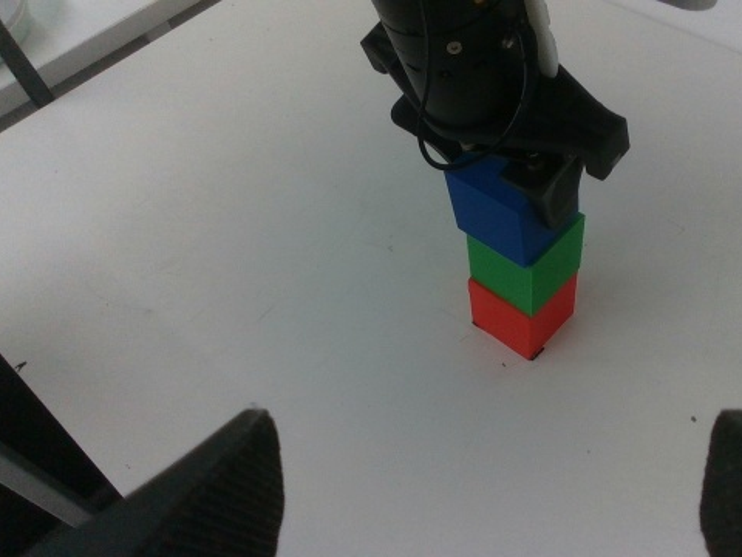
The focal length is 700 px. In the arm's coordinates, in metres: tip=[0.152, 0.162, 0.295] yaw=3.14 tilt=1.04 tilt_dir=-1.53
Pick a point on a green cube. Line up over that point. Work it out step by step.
Green cube: at (524, 285)
Spot straight below the gripper: below the image
Gap right in the image ≈ 0.019 m
Gap up in the image ≈ 0.198 m
Image right, in the arm's axes = (cos(yaw), sin(yaw)) = (cos(3.14), sin(3.14)) = (-1.000, 0.002)
Image up, in the arm's axes = (-sin(yaw), cos(yaw)) = (-0.002, -1.000)
Move = gap right * image right + gap up * image up = 0.019 * (-1.000, 0.002) + 0.198 * (-0.002, -1.000) = (-0.019, -0.198) m
Goal = tip + move = (0.152, 0.162) + (-0.019, -0.198) = (0.133, -0.036) m
Distance to move = sqrt((-0.019)^2 + (-0.198)^2) = 0.199 m
Lined up already (within 0.02 m)? 0.199 >= 0.02, so no
